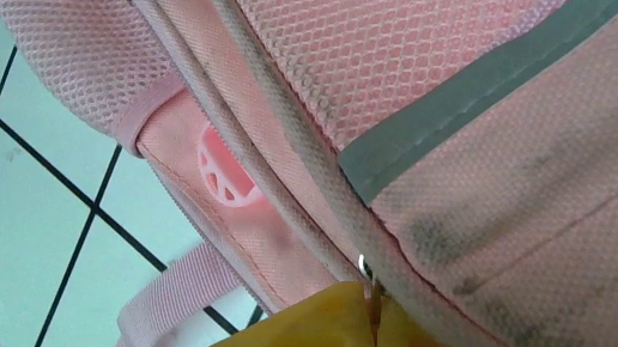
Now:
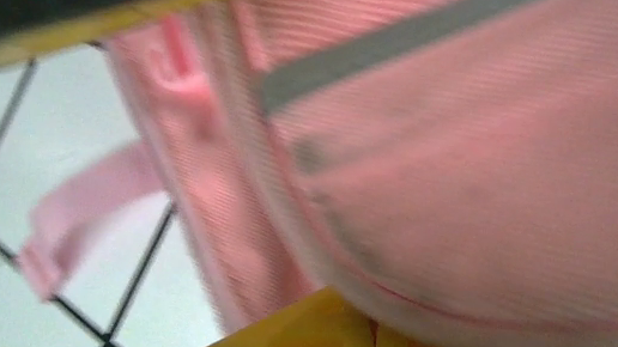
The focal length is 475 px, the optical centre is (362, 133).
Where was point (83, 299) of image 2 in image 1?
[77, 174]
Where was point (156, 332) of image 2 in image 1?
[129, 196]
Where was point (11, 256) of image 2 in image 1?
[26, 144]
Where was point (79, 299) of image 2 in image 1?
[74, 174]
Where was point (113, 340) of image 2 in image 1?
[99, 205]
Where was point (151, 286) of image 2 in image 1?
[126, 159]
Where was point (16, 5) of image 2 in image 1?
out of view
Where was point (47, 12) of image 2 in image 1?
out of view
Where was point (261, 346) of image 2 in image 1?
on the gripper
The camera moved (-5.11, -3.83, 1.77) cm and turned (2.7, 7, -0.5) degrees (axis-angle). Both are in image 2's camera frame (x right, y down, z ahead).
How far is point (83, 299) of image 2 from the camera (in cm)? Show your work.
Match in image 1: (77, 174)
Lens distortion: small
Without the rotation = (77, 174) rotated by (-2.7, -7, 0.5) degrees = (-11, 198)
Parallax in y = 198 - 299 = -101 px
Pixels from centre = 198 - 133 = 65 px
Depth = (focal length · move down - pixels from centre · move ahead) / parallax = (475 · (-3.83) - 65 · 1.77) / (-101) = (-1819.25 - 115.05) / (-101) = -1934.3 / (-101) = 19.2 cm
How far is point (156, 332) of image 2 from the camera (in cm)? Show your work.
Match in image 1: (129, 196)
Lens distortion: small
Without the rotation = (129, 196) rotated by (-2.7, -7, 0.5) degrees = (49, 222)
Parallax in y = 222 - 332 = -110 px
Pixels from centre = 222 - 133 = 89 px
Depth = (focal length · move down - pixels from centre · move ahead) / parallax = (475 · (-3.83) - 89 · 1.77) / (-110) = (-1819.25 - 157.53) / (-110) = -1976.78 / (-110) = 18.0 cm
